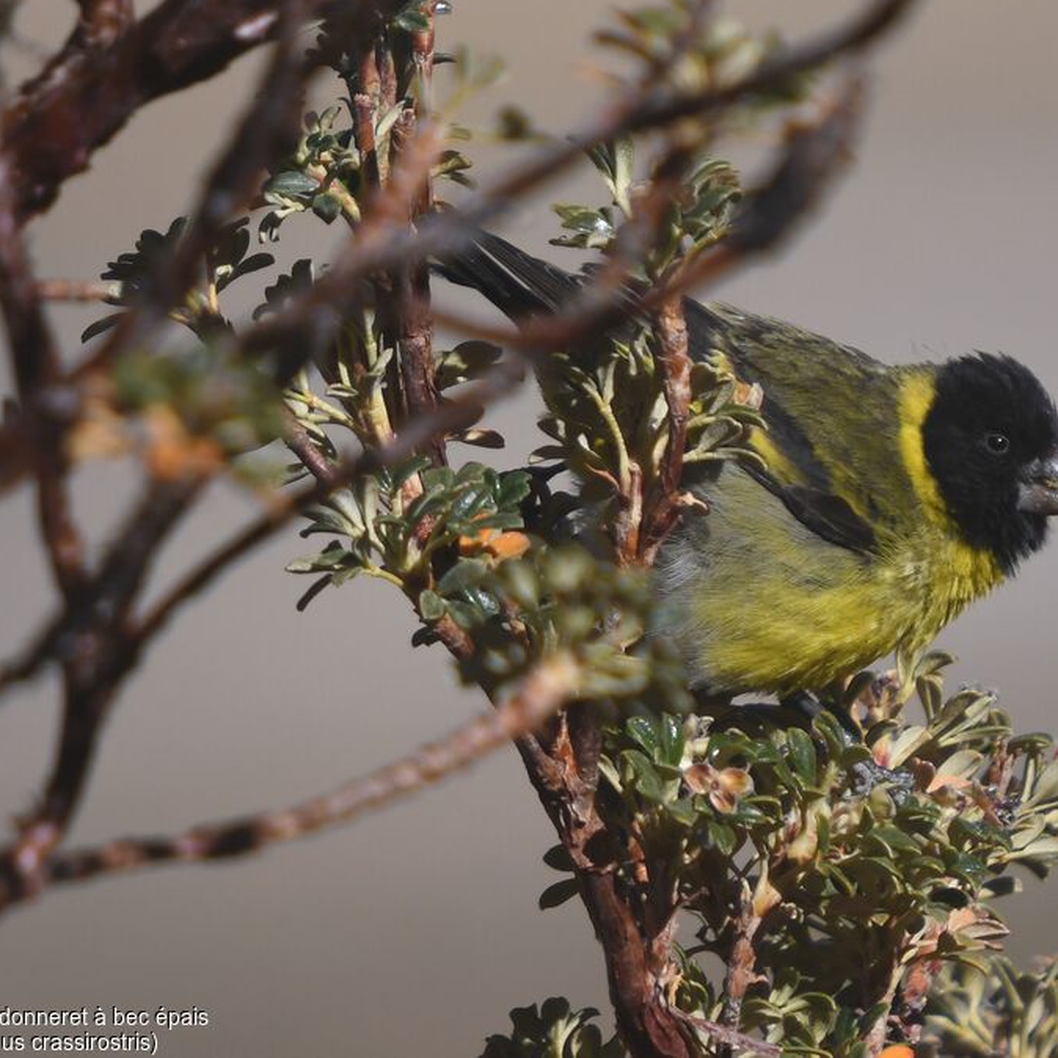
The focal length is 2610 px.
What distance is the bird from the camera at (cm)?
The range from the camera to the bird is 46.2cm.
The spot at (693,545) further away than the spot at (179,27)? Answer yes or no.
Yes
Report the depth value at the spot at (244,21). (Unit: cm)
The camera's distance to the spot at (244,21) comes out to 23.3cm.
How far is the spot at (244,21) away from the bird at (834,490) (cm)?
From the spot at (244,21) to the bird at (834,490) it is 24.0cm.
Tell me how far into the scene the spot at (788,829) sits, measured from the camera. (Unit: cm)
From the viewpoint of this photo, the spot at (788,829) is 30.6cm away.
